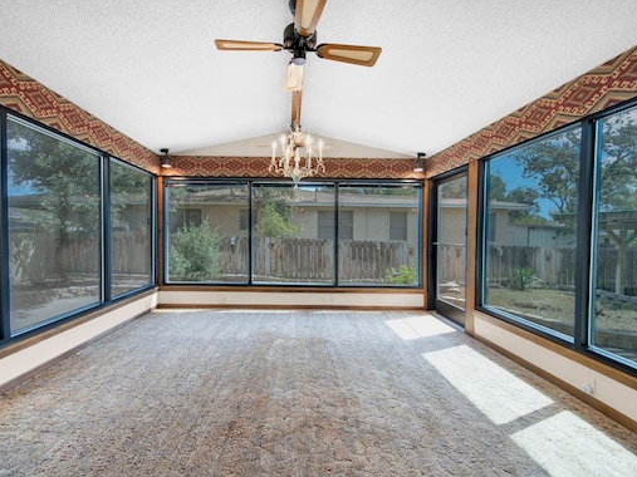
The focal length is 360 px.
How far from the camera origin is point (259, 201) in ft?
19.6

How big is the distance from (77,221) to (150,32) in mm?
2286

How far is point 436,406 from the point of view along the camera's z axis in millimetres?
2634

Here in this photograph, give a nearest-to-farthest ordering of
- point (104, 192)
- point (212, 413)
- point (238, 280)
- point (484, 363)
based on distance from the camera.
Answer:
point (212, 413), point (484, 363), point (104, 192), point (238, 280)

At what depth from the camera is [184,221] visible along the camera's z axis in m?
5.98

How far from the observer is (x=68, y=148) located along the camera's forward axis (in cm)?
359

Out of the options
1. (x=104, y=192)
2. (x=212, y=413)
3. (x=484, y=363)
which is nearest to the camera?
(x=212, y=413)

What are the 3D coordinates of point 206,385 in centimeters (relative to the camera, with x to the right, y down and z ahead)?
(-91, 119, 279)

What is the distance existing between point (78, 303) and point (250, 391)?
8.00ft

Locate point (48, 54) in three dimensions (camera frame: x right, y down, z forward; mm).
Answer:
(-2077, -1410, 2594)

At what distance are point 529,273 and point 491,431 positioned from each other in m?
2.35

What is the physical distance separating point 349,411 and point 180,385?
1.36m

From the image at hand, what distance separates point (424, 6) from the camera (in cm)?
247

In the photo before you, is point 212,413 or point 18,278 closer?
point 212,413

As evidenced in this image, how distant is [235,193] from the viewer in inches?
233

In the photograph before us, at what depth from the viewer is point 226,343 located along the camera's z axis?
12.8ft

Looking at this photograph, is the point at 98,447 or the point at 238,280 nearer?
the point at 98,447

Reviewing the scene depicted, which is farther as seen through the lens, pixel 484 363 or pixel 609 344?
pixel 484 363

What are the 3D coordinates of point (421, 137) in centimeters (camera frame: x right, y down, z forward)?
(138, -138, 503)

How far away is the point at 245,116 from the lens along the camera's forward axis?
4776 mm

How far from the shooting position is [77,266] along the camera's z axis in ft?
12.4

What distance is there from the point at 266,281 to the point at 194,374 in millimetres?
3002

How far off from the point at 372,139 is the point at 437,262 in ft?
7.22
